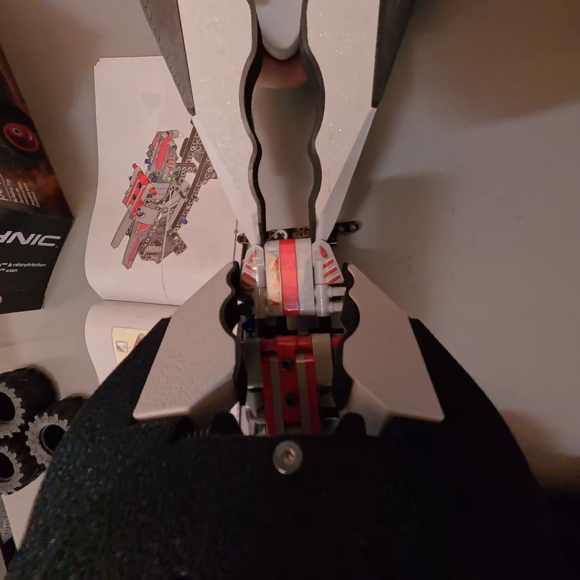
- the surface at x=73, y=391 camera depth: 0.228 m
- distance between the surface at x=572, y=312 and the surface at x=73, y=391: 0.413 m
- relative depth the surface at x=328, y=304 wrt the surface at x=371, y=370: 0.049 m
